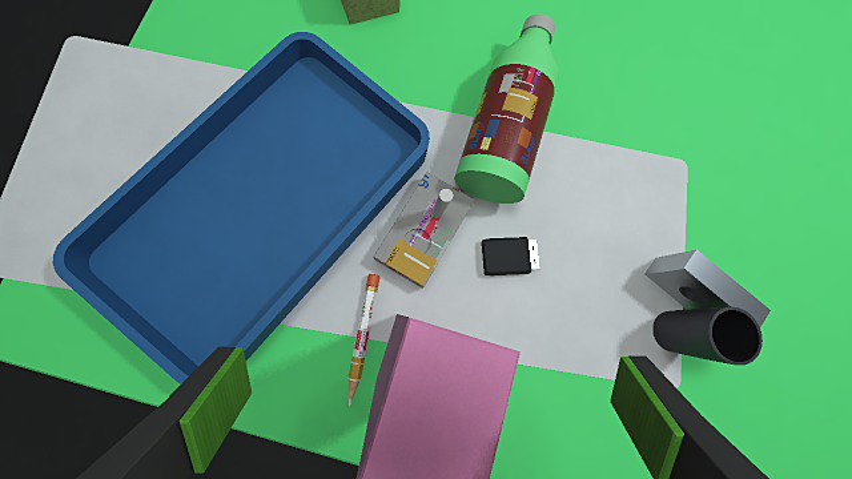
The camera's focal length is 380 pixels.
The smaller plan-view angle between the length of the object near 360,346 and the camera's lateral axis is 81 degrees.
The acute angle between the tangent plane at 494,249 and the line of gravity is 89 degrees.
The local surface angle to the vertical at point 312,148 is 90 degrees.
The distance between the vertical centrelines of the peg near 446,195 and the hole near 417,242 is 3.2 centimeters.
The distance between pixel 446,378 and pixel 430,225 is 22.0 centimeters.
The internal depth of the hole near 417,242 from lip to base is 0.3 centimeters.
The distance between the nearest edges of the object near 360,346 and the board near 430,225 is 1.0 centimeters.
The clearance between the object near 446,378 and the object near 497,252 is 6.2 centimeters.
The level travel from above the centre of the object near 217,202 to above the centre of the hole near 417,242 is 13.7 centimeters.
